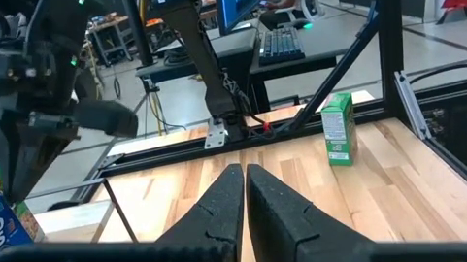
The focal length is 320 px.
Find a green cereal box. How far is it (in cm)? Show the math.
Position in the image: (336, 113)
Endpoints: (335, 94), (343, 165)
Size in the image = sqrt((343 - 335)^2 + (165 - 94)^2) = 71 px
Actual size ≈ 13.5 cm
Depth = focal length * actual size / size in the image = 320 * 13.5 / 71 = 60.8 cm
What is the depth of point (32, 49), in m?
0.246
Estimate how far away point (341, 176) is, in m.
0.577
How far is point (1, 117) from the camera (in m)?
0.264
